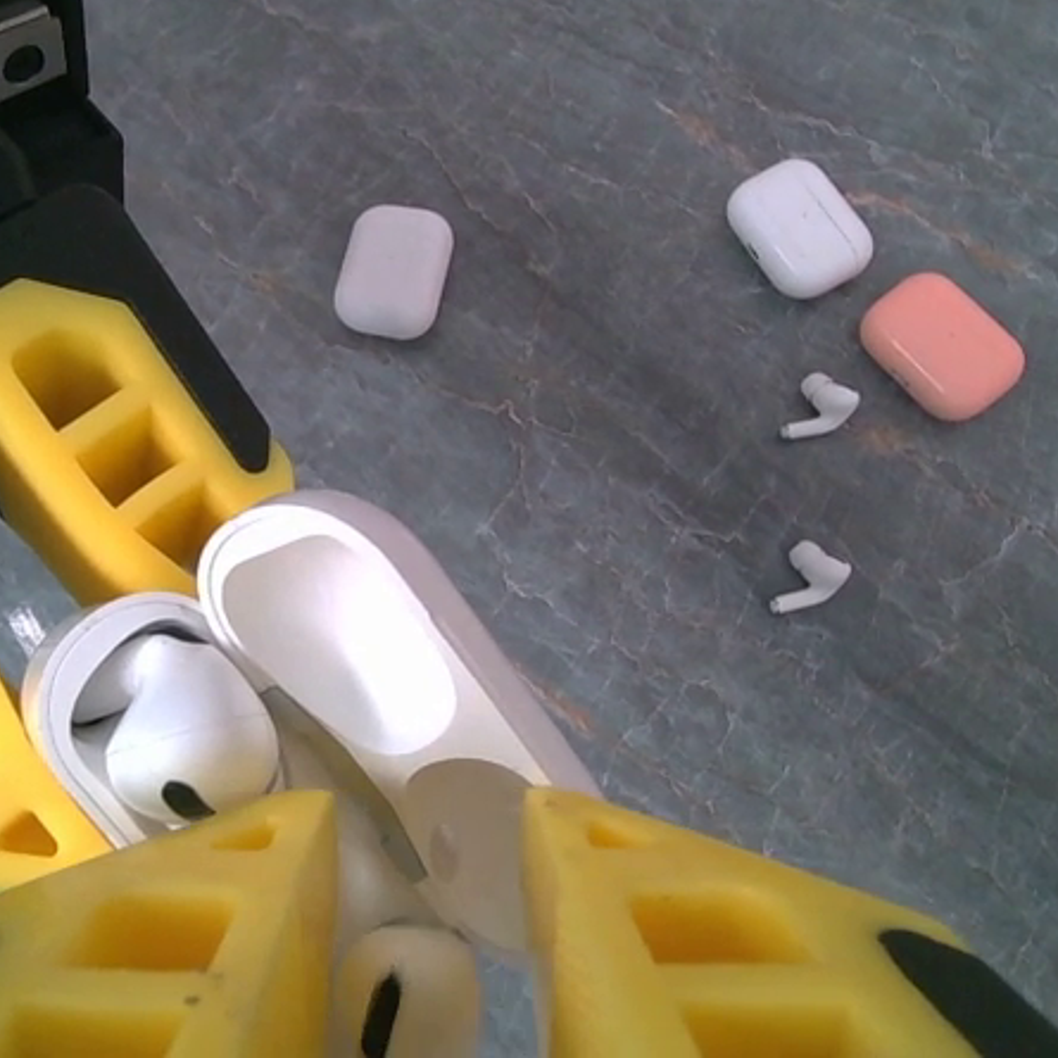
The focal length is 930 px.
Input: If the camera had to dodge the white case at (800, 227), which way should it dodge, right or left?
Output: left
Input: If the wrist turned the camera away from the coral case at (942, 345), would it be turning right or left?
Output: left
